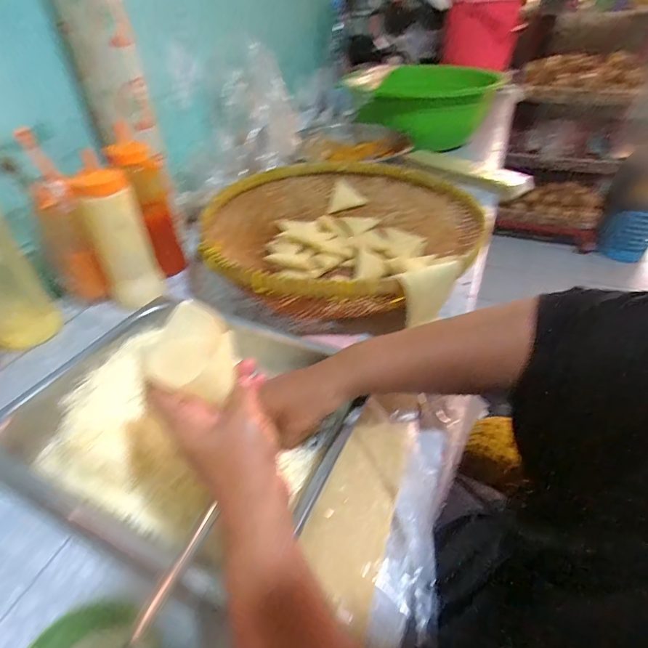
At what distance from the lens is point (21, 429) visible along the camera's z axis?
38.7 centimetres

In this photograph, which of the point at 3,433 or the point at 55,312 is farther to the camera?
the point at 55,312

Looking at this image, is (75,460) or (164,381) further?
(75,460)

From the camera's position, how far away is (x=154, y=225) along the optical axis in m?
0.666

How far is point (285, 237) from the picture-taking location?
70.5 cm

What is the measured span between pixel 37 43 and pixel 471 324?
683 mm

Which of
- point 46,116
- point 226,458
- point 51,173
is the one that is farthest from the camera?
point 46,116

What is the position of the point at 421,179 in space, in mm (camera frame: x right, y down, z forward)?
(174, -258, 737)

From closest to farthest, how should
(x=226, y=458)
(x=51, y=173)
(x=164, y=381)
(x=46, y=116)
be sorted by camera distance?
1. (x=226, y=458)
2. (x=164, y=381)
3. (x=51, y=173)
4. (x=46, y=116)

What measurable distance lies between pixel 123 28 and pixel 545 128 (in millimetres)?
1660

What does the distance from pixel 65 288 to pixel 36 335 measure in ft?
0.254

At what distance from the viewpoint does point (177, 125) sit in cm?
88.6

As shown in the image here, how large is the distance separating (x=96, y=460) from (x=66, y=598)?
0.106m

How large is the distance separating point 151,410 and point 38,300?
1.391ft

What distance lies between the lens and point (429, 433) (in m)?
0.439

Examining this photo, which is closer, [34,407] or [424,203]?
[34,407]

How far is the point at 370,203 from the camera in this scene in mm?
797

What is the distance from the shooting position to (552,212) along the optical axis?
2.081 m

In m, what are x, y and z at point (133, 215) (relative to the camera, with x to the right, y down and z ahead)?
(-0.261, -0.148, 0.566)

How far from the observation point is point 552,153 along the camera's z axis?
1.824 metres

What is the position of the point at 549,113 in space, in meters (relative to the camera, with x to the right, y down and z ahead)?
(0.945, -0.881, 1.736)

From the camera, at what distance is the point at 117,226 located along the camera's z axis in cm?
56.9

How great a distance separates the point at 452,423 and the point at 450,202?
0.402m
